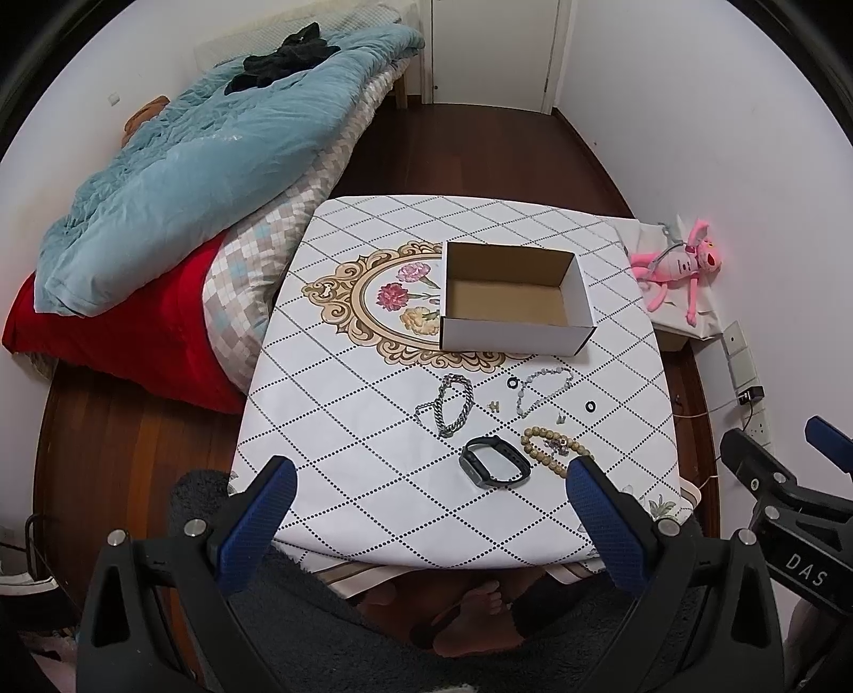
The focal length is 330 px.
Does the black watch at column 469, row 460 measure less than 5 in from side to side?
yes
Tell me: the floral medallion at column 383, row 299 or the black watch at column 469, row 460, which is nearer the camera?
It's the black watch.
What's the distance from my viewpoint to the cardboard box at column 511, row 299?
It's about 16.6 in away.
From the camera, how far is the blue quilt at column 214, row 157?
It's 14.7 in away.
